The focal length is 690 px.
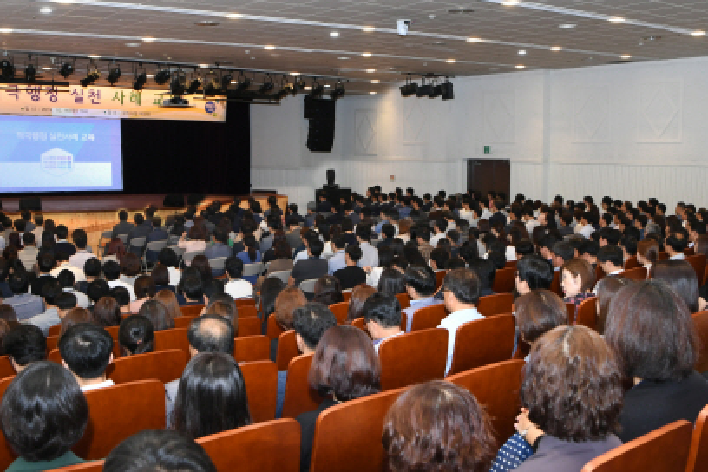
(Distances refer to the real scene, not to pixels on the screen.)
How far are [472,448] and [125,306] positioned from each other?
482cm

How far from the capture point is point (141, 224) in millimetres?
11930

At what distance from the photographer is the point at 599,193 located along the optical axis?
54.5 feet

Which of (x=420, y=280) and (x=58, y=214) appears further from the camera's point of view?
(x=58, y=214)

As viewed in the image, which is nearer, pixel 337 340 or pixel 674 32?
pixel 337 340

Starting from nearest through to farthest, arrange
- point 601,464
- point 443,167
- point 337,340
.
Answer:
point 601,464
point 337,340
point 443,167

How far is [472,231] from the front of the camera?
9594 millimetres

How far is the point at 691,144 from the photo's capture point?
1497cm

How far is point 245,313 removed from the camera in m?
6.08

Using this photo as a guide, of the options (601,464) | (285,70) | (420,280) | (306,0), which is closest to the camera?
(601,464)

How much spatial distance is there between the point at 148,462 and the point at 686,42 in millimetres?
13320

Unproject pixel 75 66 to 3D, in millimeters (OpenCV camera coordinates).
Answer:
(-6103, -3708, 14872)

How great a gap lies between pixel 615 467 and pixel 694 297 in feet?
9.33

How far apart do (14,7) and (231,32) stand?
328 cm

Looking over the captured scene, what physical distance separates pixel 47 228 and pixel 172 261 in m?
4.19

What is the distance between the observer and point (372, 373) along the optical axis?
2819 mm

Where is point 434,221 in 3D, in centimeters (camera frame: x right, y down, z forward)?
(125, -24, 1087)

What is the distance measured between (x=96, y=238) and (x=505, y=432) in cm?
1485

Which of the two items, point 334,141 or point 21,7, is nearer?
point 21,7

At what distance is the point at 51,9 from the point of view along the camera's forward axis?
8775mm

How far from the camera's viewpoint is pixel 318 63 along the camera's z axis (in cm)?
1501

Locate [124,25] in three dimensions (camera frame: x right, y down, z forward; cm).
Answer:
(-339, -310, 1000)

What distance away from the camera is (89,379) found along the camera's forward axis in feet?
10.2
